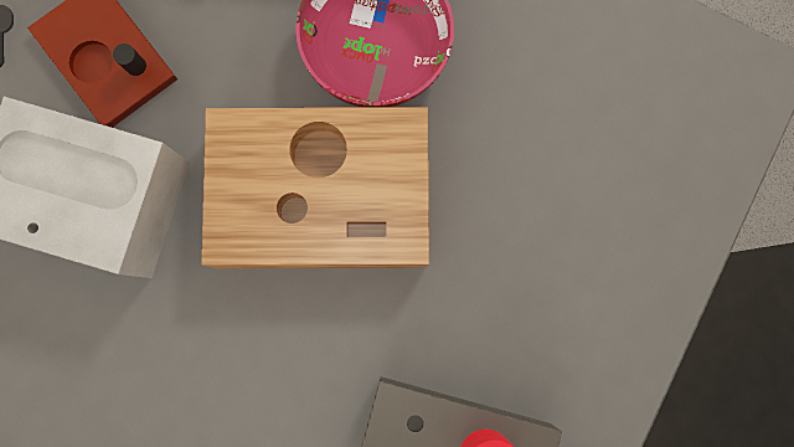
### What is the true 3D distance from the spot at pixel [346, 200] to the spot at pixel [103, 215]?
0.15m

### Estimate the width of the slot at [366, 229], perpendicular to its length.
0.01m

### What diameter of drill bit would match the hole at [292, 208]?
0.02m

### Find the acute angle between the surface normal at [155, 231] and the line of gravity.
90 degrees

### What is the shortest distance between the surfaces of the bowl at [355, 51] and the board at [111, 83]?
0.09m

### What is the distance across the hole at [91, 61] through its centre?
0.03m

